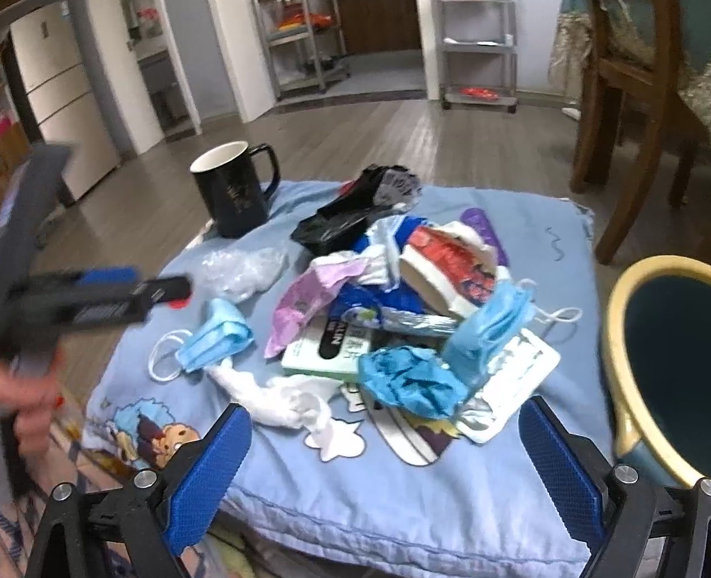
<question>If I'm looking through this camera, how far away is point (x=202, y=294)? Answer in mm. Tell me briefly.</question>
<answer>The camera is separated from point (x=202, y=294) by 379 mm.</answer>
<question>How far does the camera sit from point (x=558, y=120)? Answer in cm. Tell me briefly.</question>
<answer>The distance between the lens and point (x=558, y=120) is 119.4 cm.</answer>
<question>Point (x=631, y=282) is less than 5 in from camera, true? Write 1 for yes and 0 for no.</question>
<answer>0</answer>
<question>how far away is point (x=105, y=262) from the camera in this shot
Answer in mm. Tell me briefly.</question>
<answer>The distance between the lens and point (x=105, y=262) is 1084 mm.</answer>
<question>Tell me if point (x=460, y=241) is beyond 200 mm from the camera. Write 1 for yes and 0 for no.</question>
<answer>1</answer>
